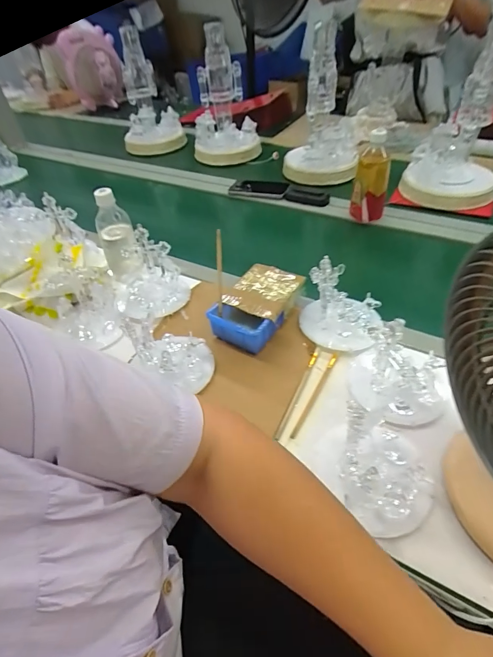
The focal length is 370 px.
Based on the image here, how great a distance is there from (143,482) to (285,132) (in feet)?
4.279

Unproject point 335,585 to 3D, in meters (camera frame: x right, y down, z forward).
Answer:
(0.062, 0.178, 0.256)

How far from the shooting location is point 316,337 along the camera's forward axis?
59.3cm

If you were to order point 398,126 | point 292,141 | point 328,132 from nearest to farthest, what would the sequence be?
1. point 328,132
2. point 398,126
3. point 292,141

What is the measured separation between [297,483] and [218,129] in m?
1.230

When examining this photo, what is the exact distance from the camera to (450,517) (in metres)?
0.404

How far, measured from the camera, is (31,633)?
0.191 metres

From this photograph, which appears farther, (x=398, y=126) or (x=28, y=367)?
(x=398, y=126)

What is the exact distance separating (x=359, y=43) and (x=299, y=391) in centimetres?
117.9

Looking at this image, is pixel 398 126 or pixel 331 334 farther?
pixel 398 126

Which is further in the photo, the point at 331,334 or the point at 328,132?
the point at 328,132

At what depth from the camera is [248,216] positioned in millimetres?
1002

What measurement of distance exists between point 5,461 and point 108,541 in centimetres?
8.9

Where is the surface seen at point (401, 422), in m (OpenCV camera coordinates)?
(0.201, 0.121, 0.480)

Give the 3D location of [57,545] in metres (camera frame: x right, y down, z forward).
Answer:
(-0.106, 0.122, 0.208)

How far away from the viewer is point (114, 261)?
76.0 cm

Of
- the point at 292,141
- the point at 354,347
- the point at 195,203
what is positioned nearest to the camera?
the point at 354,347

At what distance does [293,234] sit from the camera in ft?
3.039

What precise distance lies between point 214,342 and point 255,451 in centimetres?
35.2

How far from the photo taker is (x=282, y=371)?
54.4 cm

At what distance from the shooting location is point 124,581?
0.763 feet

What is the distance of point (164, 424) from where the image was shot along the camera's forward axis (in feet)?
0.847

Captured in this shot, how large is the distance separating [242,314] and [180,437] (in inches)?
13.28
